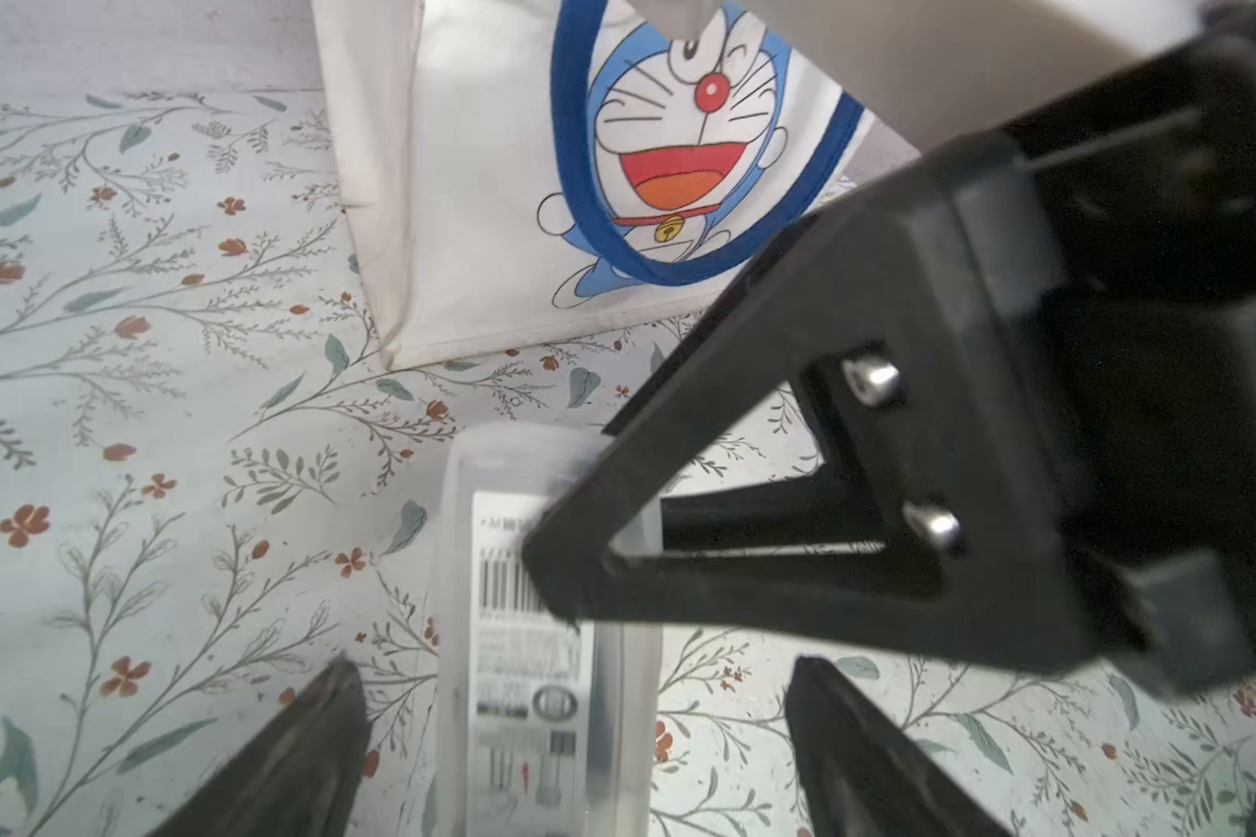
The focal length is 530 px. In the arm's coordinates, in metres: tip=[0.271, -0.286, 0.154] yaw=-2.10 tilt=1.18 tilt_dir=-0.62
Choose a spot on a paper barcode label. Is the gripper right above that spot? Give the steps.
Paper barcode label: at (521, 658)
Spot straight below the gripper: (579, 703)
Gap right in the picture ≈ -0.012 m
Gap up in the picture ≈ 0.006 m
Picture right, in the arm's axes = (cos(yaw), sin(yaw)) = (cos(-2.10), sin(-2.10)) = (-0.505, -0.863)
Picture up, in the arm's axes = (-sin(yaw), cos(yaw)) = (0.863, -0.505)
Move = gap right × picture right + gap up × picture up = -0.012 × (-0.505, -0.863) + 0.006 × (0.863, -0.505) = (0.011, 0.007) m
New position = tip + move = (0.271, -0.286) + (0.011, 0.007) = (0.282, -0.279) m
Distance to move = √(0.011² + 0.007²) = 0.013 m
Lined up (within 0.02 m)? 0.013 < 0.02, so yes
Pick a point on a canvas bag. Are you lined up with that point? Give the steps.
Canvas bag: at (477, 162)
Spot straight below the gripper: (579, 703)
Gap right in the picture ≈ -0.046 m
Gap up in the picture ≈ 0.198 m
Picture right, in the arm's axes = (cos(yaw), sin(yaw)) = (cos(-2.10), sin(-2.10)) = (-0.505, -0.863)
Picture up, in the arm's axes = (-sin(yaw), cos(yaw)) = (0.863, -0.505)
Move = gap right × picture right + gap up × picture up = -0.046 × (-0.505, -0.863) + 0.198 × (0.863, -0.505) = (0.194, -0.060) m
New position = tip + move = (0.271, -0.286) + (0.194, -0.060) = (0.465, -0.346) m
Distance to move = √(0.194² + (-0.060)²) = 0.203 m
Lined up (within 0.02 m)? 0.203 ≥ 0.02, so no
